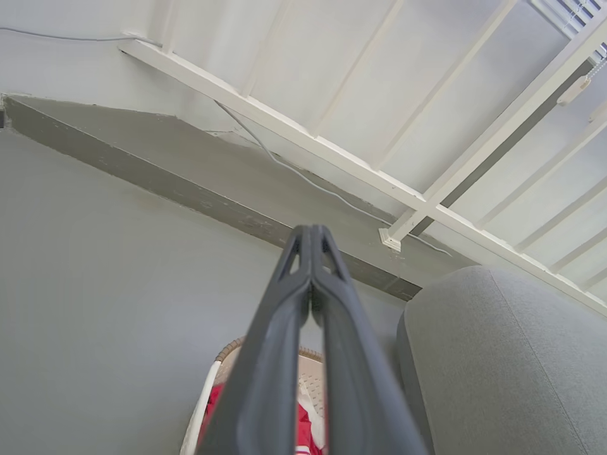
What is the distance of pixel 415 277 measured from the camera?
949 mm

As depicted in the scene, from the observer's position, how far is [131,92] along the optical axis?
745 millimetres

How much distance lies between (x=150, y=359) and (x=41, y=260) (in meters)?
0.248

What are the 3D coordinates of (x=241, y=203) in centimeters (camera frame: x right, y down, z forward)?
(-15.2, -5.8, 75.3)

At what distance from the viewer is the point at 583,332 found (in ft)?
1.814

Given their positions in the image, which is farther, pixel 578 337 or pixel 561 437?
pixel 578 337

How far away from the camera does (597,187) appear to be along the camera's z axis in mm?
883

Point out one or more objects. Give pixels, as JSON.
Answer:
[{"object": "laundry basket", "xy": [207, 401]}]

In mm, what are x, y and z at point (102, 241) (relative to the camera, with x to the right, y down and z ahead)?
(-384, 27, 580)

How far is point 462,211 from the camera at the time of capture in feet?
3.794

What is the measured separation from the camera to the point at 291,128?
76.2cm

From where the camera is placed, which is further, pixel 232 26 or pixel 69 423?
pixel 232 26

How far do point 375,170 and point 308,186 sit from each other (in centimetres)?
23.0

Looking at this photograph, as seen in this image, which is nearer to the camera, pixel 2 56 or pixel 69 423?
pixel 69 423

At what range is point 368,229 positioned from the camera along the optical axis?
0.995 m

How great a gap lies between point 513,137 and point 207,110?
94.5cm

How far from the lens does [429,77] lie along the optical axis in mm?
898

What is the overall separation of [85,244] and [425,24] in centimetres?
97.5
